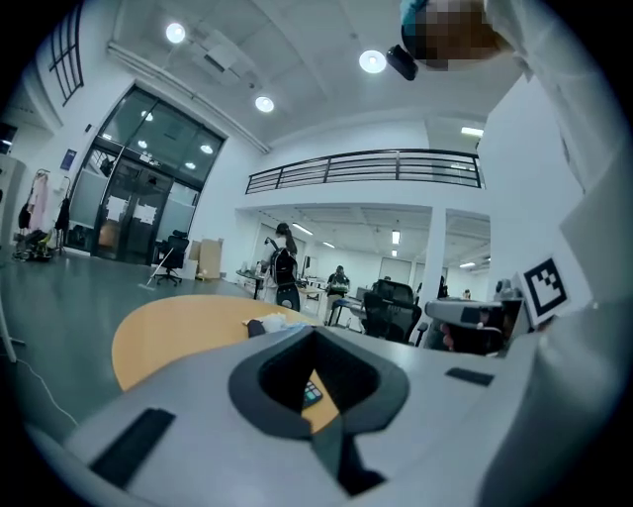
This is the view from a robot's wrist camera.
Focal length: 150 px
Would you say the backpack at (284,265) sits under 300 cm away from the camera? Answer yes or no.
yes
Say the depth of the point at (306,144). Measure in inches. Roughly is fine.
I'd estimate 145 in.
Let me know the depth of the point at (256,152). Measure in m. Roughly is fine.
4.40 m.
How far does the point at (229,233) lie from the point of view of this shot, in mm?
About 4141 mm from the camera.
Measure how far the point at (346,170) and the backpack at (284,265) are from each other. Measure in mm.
Close to 2461 mm.
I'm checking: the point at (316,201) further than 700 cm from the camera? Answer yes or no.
no
